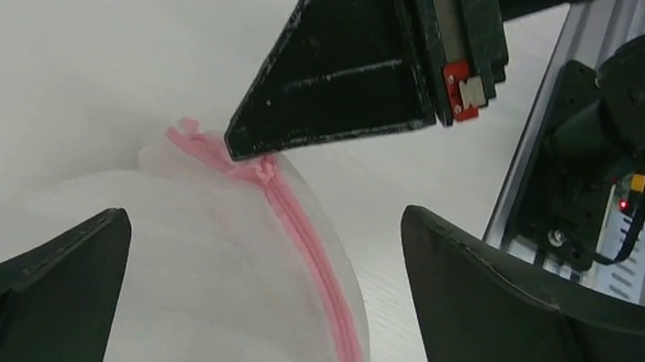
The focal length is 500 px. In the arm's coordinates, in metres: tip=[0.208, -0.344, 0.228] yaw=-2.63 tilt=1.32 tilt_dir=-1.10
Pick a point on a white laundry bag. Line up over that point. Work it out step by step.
White laundry bag: pixel (241, 320)
Spot straight below the gripper: (217, 315)
Gap right in the image ≈ 0.016 m
Gap up in the image ≈ -0.003 m
Image right, in the arm's axes = (cos(yaw), sin(yaw)) = (cos(-2.63), sin(-2.63)) = (-0.872, -0.490)
Image up, in the arm's axes = (-sin(yaw), cos(yaw)) = (0.490, -0.872)
Move = gap right × image right + gap up × image up = 0.016 × (-0.872, -0.490) + (-0.003) × (0.490, -0.872) = (-0.015, -0.005) m
New position = tip + move = (0.208, -0.344) + (-0.015, -0.005) = (0.193, -0.349) m
Distance to move = √((-0.015)² + (-0.005)²) = 0.016 m
Lined up before moving (within 0.02 m)? 0.016 < 0.02, so yes
